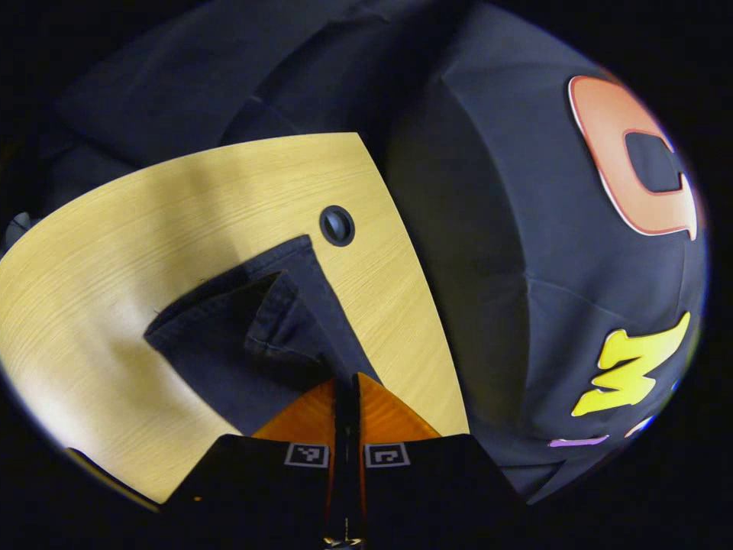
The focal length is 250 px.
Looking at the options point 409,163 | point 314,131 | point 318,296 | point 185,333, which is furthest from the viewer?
point 314,131

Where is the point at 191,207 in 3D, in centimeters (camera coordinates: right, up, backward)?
(-15.1, 6.8, -16.5)

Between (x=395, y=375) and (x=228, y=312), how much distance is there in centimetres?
28.3

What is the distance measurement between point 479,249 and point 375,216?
17.3 cm

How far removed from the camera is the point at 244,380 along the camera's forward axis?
0.566 feet

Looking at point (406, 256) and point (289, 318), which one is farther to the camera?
point (406, 256)

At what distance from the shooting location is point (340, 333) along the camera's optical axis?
26.8cm

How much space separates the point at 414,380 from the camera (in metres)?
0.397

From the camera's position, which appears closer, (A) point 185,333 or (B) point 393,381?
(A) point 185,333

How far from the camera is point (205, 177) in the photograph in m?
0.174

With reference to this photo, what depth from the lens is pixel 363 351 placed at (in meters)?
0.296

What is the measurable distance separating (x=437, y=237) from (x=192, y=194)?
35.3 centimetres

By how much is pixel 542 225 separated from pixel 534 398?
1.569ft

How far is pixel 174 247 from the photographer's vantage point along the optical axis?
0.153 m

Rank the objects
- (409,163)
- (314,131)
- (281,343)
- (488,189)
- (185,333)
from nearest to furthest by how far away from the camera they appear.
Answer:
(185,333) → (281,343) → (488,189) → (409,163) → (314,131)

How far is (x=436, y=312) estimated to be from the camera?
0.471 metres

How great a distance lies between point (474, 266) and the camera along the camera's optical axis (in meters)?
0.374

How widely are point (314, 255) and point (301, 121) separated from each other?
1.251 ft

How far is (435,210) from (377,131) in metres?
0.182

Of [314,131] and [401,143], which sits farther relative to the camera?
[314,131]

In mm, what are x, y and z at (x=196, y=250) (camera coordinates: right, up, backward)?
(-142, 25, -168)

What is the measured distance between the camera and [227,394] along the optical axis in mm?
160

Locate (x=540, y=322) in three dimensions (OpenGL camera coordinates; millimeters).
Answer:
(307, -93, -344)
